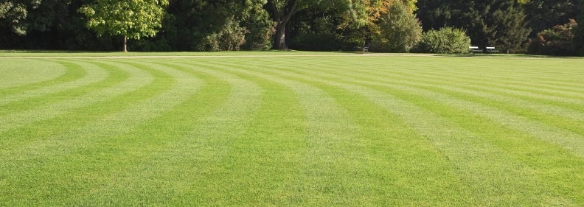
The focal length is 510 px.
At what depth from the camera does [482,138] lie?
745 cm

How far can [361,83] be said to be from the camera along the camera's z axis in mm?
16266

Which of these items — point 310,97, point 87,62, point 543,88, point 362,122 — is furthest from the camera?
point 87,62

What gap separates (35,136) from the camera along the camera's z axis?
7098mm

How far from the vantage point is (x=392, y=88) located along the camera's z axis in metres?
14.8

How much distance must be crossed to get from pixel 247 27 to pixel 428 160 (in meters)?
52.6

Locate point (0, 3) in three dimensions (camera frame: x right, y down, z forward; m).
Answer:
(-25.21, -8.67, 44.47)

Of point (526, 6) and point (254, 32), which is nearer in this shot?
point (254, 32)

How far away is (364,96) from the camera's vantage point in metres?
12.4

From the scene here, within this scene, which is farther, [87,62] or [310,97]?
[87,62]

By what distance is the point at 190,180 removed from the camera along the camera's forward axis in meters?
5.30

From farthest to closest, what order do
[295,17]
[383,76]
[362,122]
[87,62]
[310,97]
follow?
1. [295,17]
2. [87,62]
3. [383,76]
4. [310,97]
5. [362,122]

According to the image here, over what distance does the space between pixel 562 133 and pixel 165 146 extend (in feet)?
19.5

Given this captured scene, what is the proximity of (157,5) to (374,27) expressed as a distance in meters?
26.3

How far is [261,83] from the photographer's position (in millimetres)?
15453

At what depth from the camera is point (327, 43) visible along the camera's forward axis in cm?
6353

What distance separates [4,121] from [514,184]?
24.6 feet

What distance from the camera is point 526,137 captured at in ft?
24.9

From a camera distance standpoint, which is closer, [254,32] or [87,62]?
[87,62]

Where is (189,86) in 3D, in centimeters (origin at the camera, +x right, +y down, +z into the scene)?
(-281, -46, 1406)

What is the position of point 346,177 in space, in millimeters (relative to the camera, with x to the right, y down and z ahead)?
(585, 786, 5480)

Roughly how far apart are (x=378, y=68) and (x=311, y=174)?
19.6 meters

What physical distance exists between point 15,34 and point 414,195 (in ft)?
173
